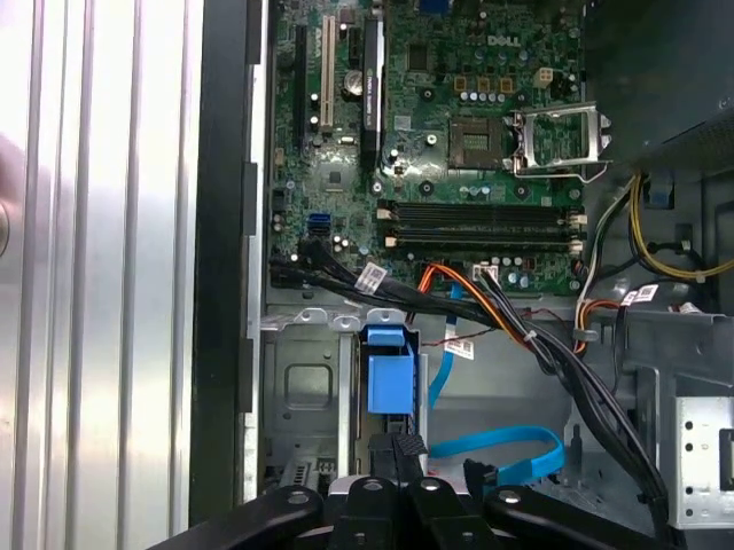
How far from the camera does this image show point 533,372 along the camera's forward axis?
0.372 metres

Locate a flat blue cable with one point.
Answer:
(507, 434)

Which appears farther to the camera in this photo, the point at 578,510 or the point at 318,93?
the point at 318,93

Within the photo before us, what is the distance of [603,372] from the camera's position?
0.302m

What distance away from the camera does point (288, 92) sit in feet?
1.154

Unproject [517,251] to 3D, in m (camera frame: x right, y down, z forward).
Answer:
(0.119, -0.022, 0.353)

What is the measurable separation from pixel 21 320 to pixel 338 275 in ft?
0.873

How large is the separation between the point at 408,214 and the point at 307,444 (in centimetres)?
19.5

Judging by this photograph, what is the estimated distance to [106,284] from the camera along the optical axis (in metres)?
0.361

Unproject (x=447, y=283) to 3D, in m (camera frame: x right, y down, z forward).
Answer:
(0.060, 0.002, 0.327)

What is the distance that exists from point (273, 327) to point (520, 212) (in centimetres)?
22.8

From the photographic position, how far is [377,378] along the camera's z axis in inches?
8.18

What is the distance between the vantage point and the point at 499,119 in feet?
1.175

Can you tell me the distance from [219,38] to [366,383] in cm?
16.5

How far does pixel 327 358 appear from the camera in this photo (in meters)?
0.361

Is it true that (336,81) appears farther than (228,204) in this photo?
Yes

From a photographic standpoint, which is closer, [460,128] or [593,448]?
[593,448]

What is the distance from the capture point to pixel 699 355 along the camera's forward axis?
23.9cm
